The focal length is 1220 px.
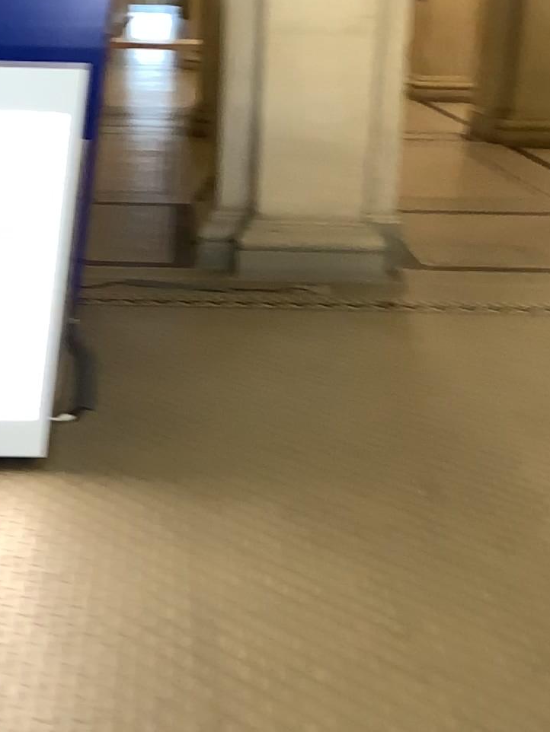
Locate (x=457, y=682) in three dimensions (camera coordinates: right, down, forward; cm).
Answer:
(37, 65, 261)

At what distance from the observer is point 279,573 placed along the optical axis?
3011 mm

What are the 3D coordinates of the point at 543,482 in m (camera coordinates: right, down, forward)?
(0.78, 0.33, 3.65)

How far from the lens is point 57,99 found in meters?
3.20

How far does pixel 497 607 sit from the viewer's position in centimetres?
292

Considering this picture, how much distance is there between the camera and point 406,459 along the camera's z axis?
375cm

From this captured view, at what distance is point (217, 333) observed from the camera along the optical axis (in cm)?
486

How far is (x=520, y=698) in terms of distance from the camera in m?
2.57

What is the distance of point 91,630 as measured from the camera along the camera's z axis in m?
2.70

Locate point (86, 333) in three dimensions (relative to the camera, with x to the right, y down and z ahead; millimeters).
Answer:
(-748, -127, 4789)

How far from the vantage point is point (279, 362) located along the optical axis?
456 cm

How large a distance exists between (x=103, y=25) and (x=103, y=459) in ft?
6.46

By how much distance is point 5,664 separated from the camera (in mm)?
2547
